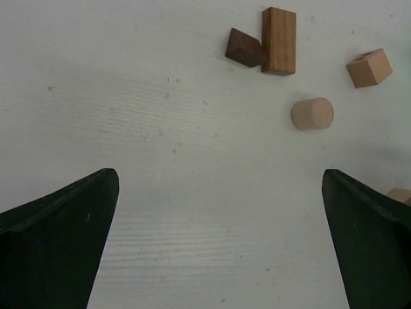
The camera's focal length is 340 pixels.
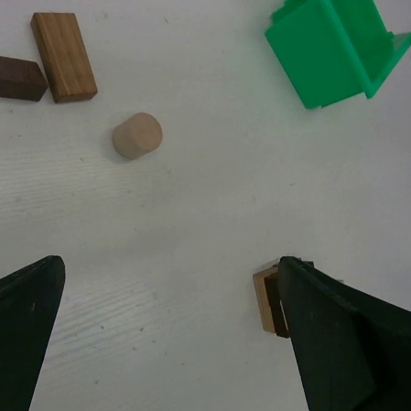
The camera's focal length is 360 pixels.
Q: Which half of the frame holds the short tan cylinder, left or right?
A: left
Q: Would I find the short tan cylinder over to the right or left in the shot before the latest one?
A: right
